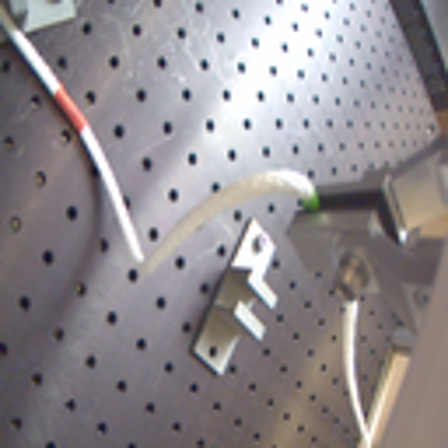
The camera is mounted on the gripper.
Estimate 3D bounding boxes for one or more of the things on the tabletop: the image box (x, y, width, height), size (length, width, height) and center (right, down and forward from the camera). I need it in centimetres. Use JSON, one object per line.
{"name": "silver metal bracket", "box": [192, 220, 84, 154], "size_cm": [8.8, 3.3, 2.9], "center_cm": [1.6, 4.1, 26.7]}

